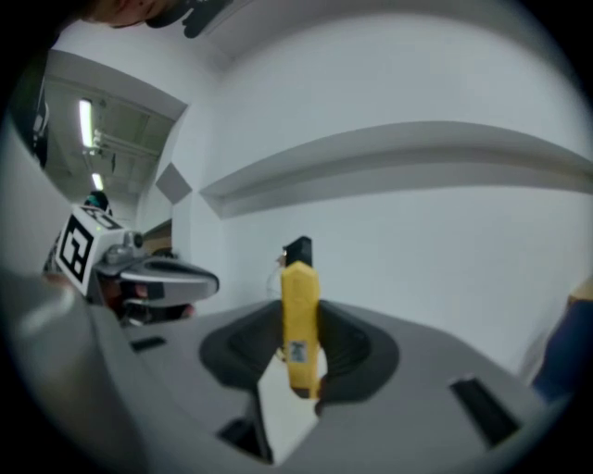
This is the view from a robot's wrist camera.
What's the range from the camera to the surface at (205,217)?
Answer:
0.733 metres
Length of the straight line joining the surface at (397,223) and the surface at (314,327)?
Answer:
0.476 metres
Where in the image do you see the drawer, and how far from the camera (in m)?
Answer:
No drawer in this image
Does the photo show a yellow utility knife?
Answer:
Yes
